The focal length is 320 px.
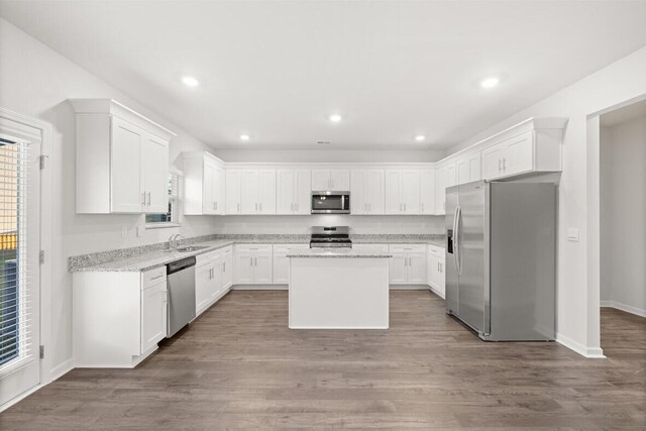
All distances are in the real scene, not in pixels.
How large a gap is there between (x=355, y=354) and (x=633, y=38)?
369 cm

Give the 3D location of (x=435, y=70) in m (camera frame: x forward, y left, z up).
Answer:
(3.10, -1.10, 1.43)

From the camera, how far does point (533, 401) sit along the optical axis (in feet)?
8.09

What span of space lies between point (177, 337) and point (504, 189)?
4.25m

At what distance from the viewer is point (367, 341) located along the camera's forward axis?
12.0 ft

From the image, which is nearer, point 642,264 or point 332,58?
point 332,58

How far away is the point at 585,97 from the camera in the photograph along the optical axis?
3.27 meters

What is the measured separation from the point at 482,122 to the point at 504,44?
96.7 inches

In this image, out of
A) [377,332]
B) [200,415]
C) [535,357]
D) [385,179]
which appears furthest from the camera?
[385,179]

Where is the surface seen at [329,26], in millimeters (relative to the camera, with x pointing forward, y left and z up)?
(2395, -50, 1429)

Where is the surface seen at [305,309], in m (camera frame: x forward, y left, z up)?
(4.12, 0.23, -1.22)

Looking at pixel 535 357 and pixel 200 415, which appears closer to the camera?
pixel 200 415

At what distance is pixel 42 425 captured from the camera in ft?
7.12

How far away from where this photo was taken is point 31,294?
2551 millimetres

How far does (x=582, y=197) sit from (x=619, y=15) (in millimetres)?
1750

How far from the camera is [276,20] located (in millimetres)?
2318

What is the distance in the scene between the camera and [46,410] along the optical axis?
234 cm

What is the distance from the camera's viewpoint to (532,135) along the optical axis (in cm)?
354

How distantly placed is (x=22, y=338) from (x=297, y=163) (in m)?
4.89

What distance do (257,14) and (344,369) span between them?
9.96 ft

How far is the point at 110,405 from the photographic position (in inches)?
95.1

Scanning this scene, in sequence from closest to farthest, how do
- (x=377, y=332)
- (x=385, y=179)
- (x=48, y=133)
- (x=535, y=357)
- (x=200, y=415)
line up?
(x=200, y=415) → (x=48, y=133) → (x=535, y=357) → (x=377, y=332) → (x=385, y=179)
